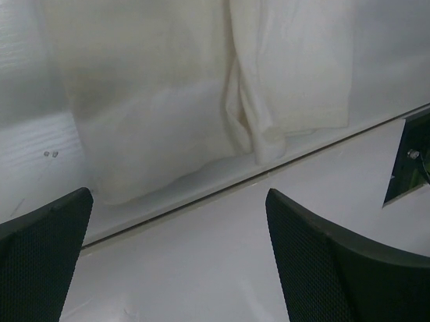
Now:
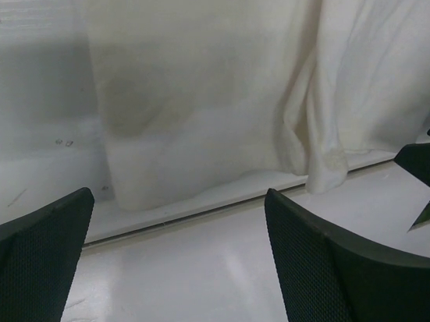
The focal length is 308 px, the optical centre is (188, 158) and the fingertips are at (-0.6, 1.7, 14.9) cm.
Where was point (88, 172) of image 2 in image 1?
[74, 178]
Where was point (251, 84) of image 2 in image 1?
[195, 85]
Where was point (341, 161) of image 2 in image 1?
[278, 136]
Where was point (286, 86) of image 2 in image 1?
[225, 85]
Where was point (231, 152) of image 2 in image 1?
[193, 145]
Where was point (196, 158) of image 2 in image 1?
[164, 153]
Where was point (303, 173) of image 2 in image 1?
[251, 151]
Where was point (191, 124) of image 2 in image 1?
[153, 123]
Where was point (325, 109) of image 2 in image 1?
[253, 95]
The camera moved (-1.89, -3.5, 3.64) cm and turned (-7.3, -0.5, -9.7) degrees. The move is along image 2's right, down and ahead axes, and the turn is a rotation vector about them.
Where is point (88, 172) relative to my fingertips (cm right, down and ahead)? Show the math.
Same point in image 1: (74, 178)
Lens distortion: small
With the camera's turn undone = (74, 178) rotated by (7.3, 0.5, 9.7) degrees = (78, 120)
Disparity in y = 120 - 172 = -52 px
Pixels from centre = 120 - 158 = -38 px
Depth = (focal length × move down - pixels from centre × move ahead) / disparity = (308 × (-3.5) - (-38) × 3.64) / (-52) = (-1078 - (-138.32)) / (-52) = -939.68 / (-52) = 18.1 cm
Right of the camera = (x - centre x) × depth / focal length = (88 - 188) × 18.1 / 308 = -5.9 cm
Down from the camera = (y - centre y) × depth / focal length = (172 - 158) × 18.1 / 308 = 0.8 cm
Offset = (right, down, depth) - fingertips = (-5.9, 0.8, 18.1) - (-0.6, 1.7, 14.9) = (-5.3, -0.9, 3.2) cm
Between the fingers? no
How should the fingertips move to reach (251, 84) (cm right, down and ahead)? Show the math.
Same point in image 1: (195, 85)
Lens distortion: small
With the camera's turn undone = (195, 85) rotated by (7.3, 0.5, 9.7) degrees = (214, 45)
Disparity in y = 45 - 84 = -39 px
Pixels from centre = 45 - 158 = -113 px
Depth = (focal length × move down - pixels from centre × move ahead) / disparity = (308 × (-3.5) - (-113) × 3.64) / (-39) = (-1078 - (-411.32)) / (-39) = -666.68 / (-39) = 17.1 cm
Right of the camera = (x - centre x) × depth / focal length = (251 - 188) × 17.1 / 308 = 3.5 cm
Down from the camera = (y - centre y) × depth / focal length = (84 - 158) × 17.1 / 308 = -4.1 cm
Offset = (right, down, depth) - fingertips = (3.5, -4.1, 17.1) - (-0.6, 1.7, 14.9) = (4.1, -5.8, 2.2) cm
Between the fingers? no
